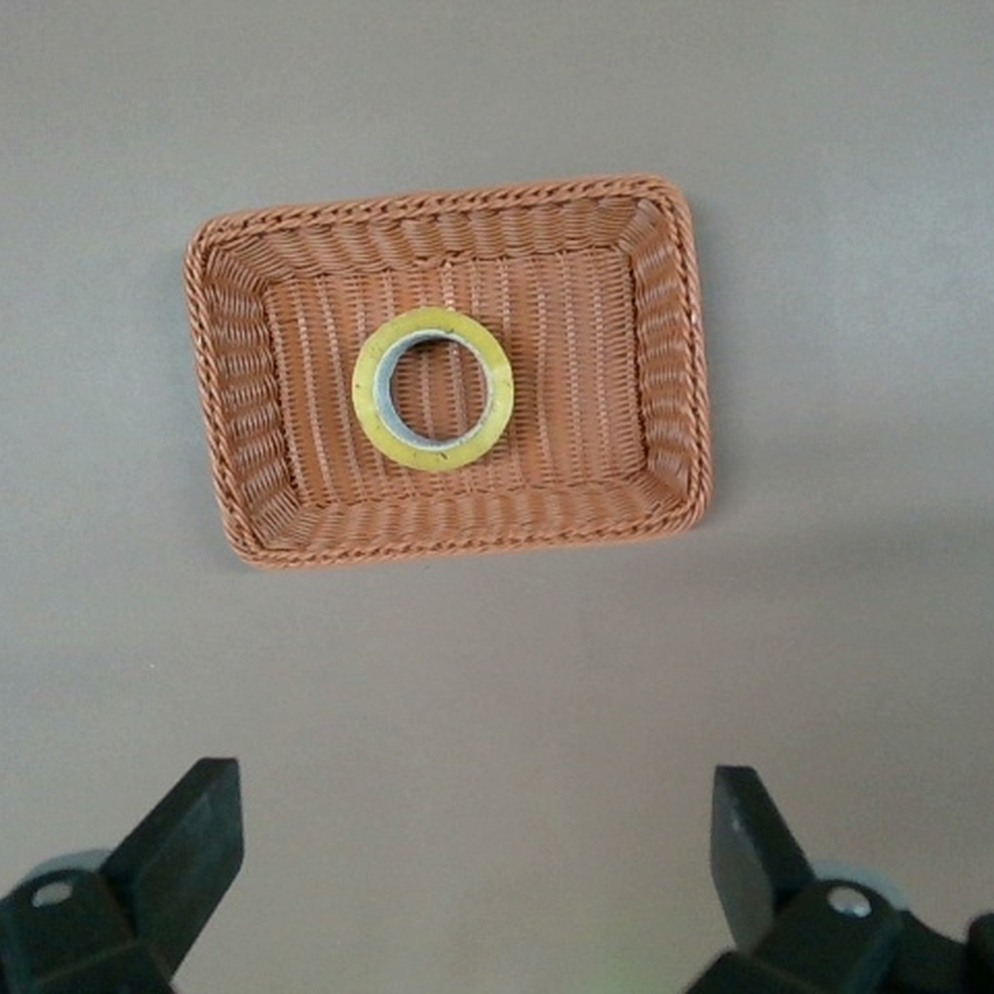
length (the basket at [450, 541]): 34.3 cm
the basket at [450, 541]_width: 24.3 cm
